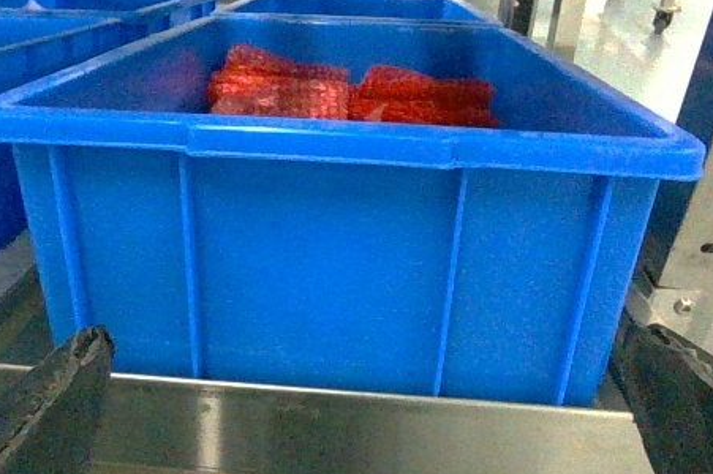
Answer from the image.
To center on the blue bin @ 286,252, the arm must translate left.
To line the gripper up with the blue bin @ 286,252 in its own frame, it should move 22 mm left and 115 mm down.
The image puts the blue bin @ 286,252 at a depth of 331 mm.
